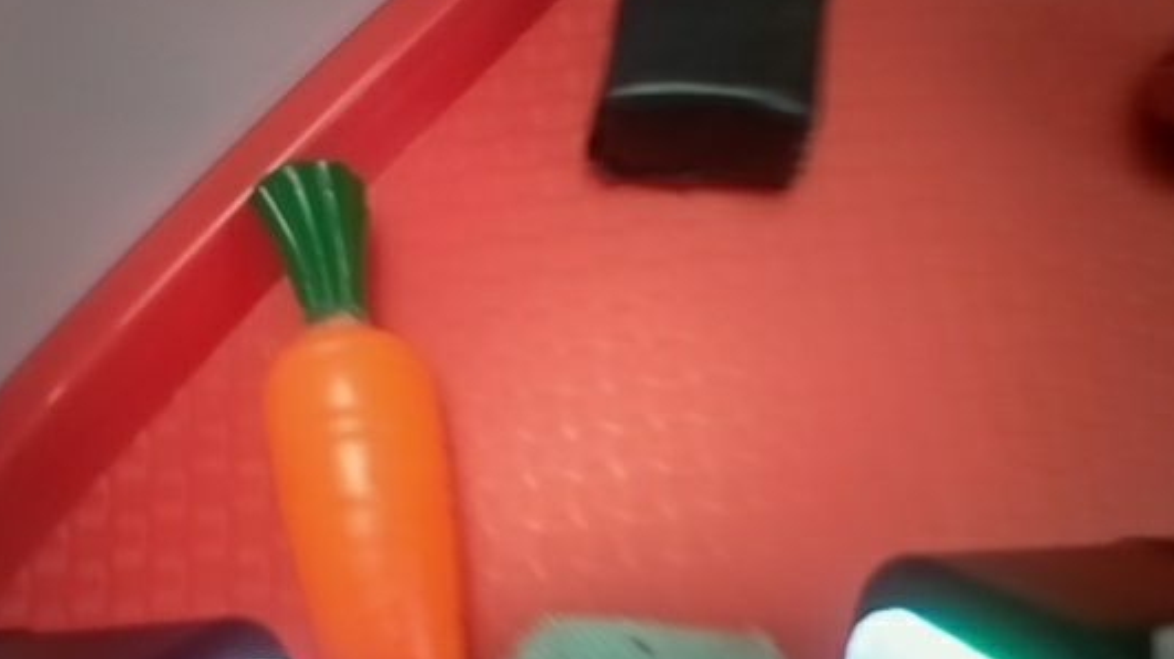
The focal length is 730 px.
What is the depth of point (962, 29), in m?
0.161
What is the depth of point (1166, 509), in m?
0.137
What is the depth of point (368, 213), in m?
0.135
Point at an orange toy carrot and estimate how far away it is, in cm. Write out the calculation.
Position in the image: (350, 401)
Opposite edges: (294, 555), (454, 532)
Apparent span = √((454 − 294)² + (555 − 532)²) = 162 px
Real span ≈ 2.6 cm
Depth = focal length × real span / apparent span = 730 × 2.6 / 162 = 11.7 cm
